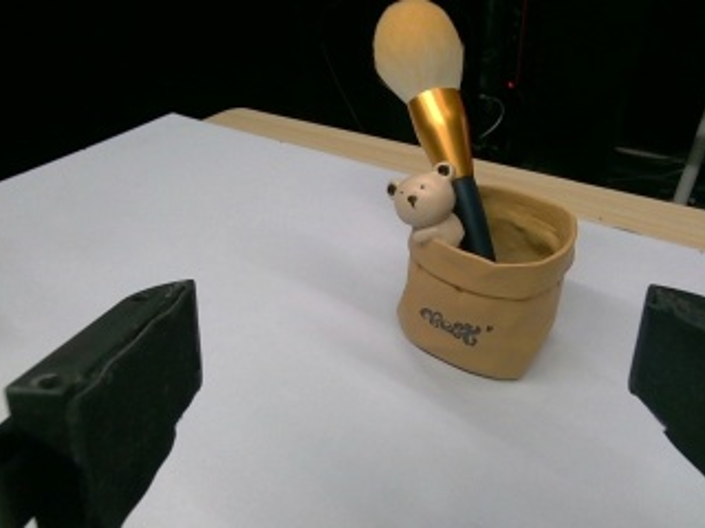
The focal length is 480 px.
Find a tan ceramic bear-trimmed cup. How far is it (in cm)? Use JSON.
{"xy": [476, 309], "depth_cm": 22.0}
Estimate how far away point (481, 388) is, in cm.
24.4
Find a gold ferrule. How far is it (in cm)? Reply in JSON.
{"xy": [437, 108], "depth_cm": 23.6}
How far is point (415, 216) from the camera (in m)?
0.21
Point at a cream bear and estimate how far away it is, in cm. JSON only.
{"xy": [421, 194], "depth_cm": 21.0}
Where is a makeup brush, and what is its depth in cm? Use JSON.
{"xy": [417, 42], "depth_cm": 22.8}
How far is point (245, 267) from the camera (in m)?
0.34
